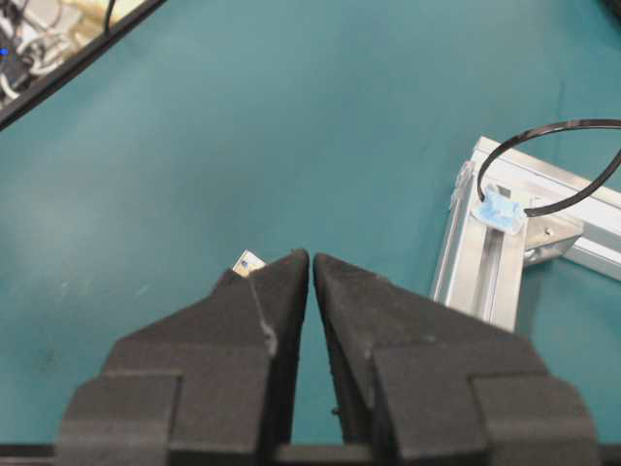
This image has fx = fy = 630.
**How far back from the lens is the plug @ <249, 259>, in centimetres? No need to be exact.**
~26 centimetres

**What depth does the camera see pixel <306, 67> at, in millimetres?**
~361 millimetres

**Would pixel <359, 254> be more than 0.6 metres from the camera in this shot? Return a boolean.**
false

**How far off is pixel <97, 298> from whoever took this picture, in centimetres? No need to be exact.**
~24 centimetres

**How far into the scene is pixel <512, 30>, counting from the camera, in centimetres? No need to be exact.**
~44 centimetres

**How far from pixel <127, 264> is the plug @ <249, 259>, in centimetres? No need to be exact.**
~5 centimetres

